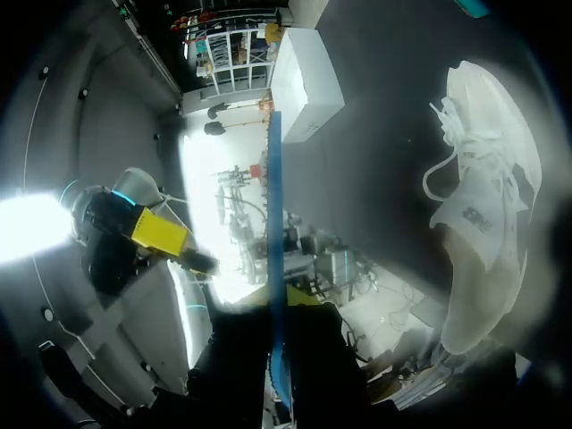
In this photo, does the point at (262,148) lie less than 200 cm from the point the shot was taken from?
Nope.
Can you tell how far the point at (165,350) is from the camera? Reply in plain English.
252 cm from the camera.
Q: distance between the point at (249,257) and the point at (417,91)? Reply in plain English.
Straight line: 185 cm.
what's the gap in depth from the point at (332,82) to the point at (166,316)
Reply in plain English.
Roughly 259 cm.
Estimate how far from the lens the point at (417,91) is. Reply in plain English.
Its depth is about 18 cm.
Work out which of the point at (249,257) and the point at (205,126) is closer to the camera. Reply in plain English.
The point at (249,257), it seems.
Estimate the real-world distance between the point at (262,148) and the point at (332,82). Reply in plain English.
438 cm
